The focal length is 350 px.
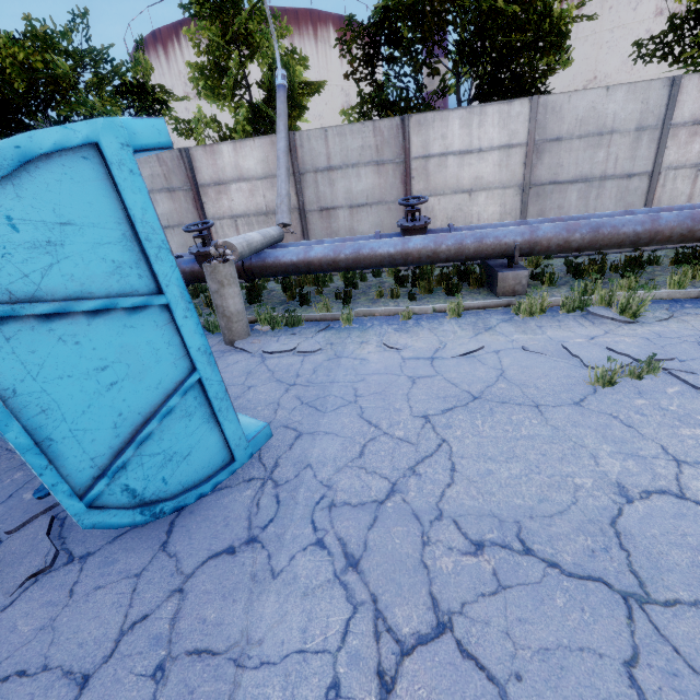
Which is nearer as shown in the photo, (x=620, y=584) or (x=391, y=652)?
(x=391, y=652)

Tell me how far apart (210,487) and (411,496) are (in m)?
1.74

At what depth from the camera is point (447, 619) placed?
2.01m

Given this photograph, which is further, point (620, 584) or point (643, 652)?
point (620, 584)

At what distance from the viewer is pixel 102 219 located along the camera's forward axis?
2.14 metres

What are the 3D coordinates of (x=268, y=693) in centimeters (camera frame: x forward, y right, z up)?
(180, -42, -177)

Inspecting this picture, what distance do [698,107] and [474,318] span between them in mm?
7529

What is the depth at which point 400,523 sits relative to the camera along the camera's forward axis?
8.57ft

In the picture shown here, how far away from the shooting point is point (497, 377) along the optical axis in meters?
4.31

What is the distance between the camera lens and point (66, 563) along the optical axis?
103 inches

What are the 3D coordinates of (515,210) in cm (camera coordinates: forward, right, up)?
(904, 428, 360)

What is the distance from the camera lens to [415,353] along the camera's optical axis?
514 centimetres

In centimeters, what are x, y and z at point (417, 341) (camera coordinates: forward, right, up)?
(543, 104, 13)

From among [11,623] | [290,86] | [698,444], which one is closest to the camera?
[11,623]

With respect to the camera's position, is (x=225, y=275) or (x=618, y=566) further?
(x=225, y=275)

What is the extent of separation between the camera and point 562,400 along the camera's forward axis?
12.3ft

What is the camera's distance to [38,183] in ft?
6.15

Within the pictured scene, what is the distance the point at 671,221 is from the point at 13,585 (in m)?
9.68

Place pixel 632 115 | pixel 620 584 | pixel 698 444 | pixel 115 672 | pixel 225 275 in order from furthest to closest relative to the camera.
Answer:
pixel 632 115
pixel 225 275
pixel 698 444
pixel 620 584
pixel 115 672

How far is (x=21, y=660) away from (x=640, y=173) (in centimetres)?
1250

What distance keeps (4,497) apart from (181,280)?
288 centimetres

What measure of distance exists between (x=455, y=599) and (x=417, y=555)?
1.13ft

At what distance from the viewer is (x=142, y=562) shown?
100 inches
